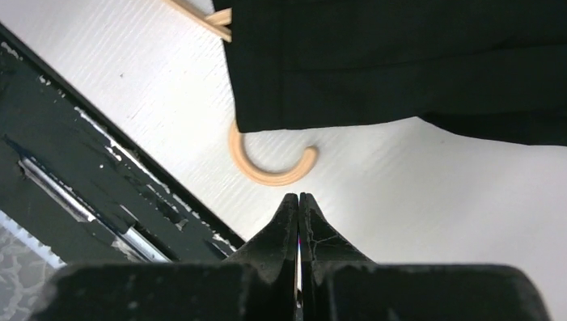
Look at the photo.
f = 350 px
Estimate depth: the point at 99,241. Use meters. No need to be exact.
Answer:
Around 0.29 meters.
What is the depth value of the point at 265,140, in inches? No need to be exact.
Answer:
Somewhere near 10 inches.
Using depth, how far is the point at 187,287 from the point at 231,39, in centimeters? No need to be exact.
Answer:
Estimated: 23 centimeters.
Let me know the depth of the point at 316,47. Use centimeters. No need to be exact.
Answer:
Close to 23 centimeters.
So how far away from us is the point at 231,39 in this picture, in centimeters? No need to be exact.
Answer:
Estimated at 24 centimeters.
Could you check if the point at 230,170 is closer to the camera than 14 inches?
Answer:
yes
